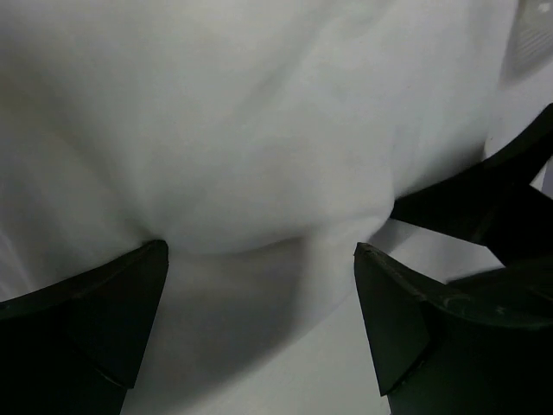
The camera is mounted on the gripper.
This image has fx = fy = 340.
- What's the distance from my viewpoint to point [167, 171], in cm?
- 14.7 centimetres
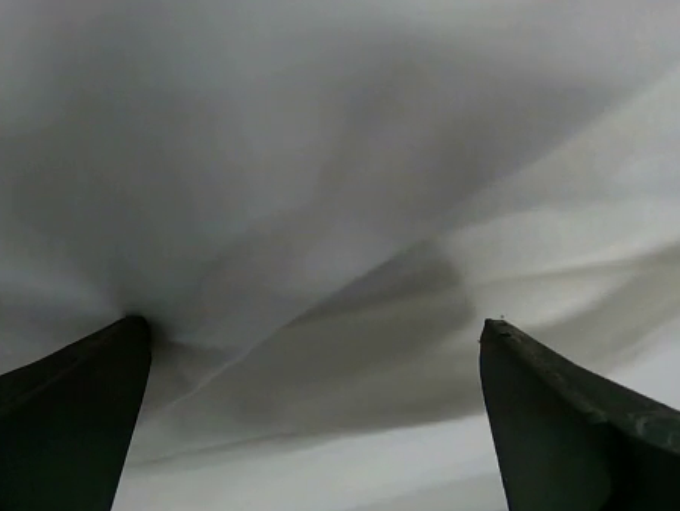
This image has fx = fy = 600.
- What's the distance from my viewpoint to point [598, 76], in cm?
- 12.1 centimetres
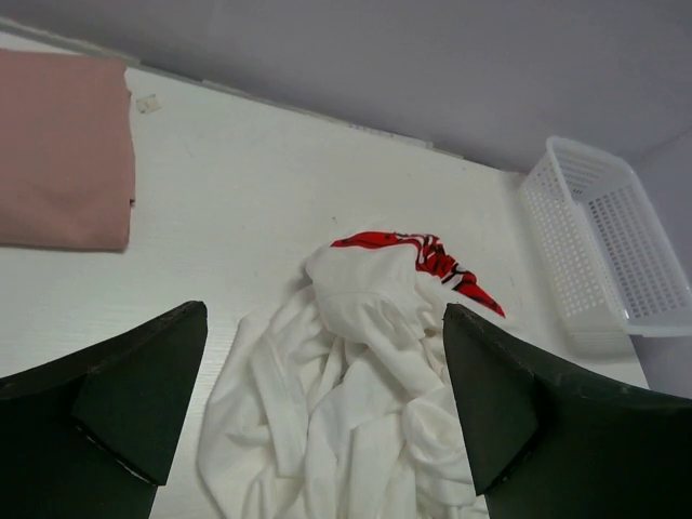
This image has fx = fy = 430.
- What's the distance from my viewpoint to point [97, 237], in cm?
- 40.7 centimetres
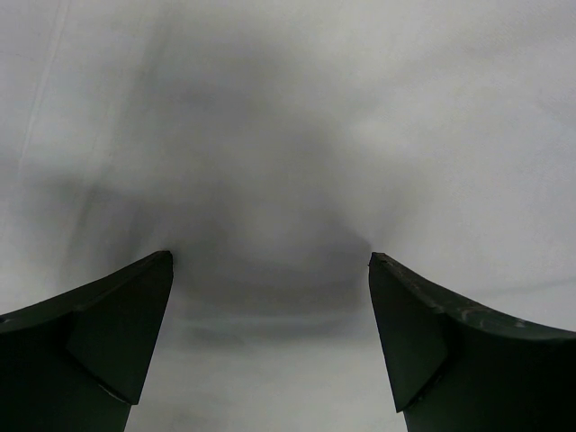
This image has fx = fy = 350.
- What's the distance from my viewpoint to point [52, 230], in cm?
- 14.1 centimetres
